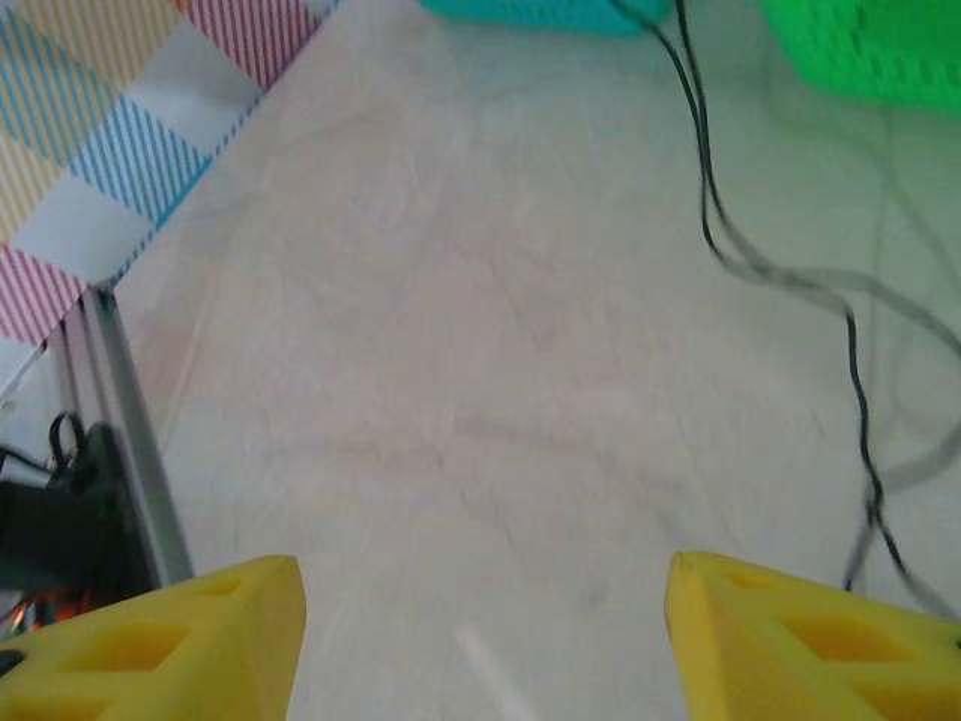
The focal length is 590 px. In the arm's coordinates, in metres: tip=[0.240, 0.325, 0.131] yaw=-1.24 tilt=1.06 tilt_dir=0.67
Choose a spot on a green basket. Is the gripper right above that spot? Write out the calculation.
Green basket: pixel (892, 51)
Going straight down, the gripper lands at: (682, 634)
Error right in the image ≈ 0.102 m
Error up in the image ≈ 0.155 m
Image right, in the arm's axes = (cos(yaw), sin(yaw)) = (cos(-1.24), sin(-1.24)) = (0.325, -0.946)
Image up, in the arm's axes = (-sin(yaw), cos(yaw)) = (0.946, 0.325)
Move = error right × image right + error up × image up = 0.102 × (0.325, -0.946) + 0.155 × (0.946, 0.325) = (0.180, -0.046) m
Target = tip + move = (0.240, 0.325) + (0.180, -0.046) = (0.420, 0.279) m
Length of the move = √(0.180² + (-0.046)²) = 0.186 m
Lined up (within 0.02 m)? 0.186 ≥ 0.02, so no
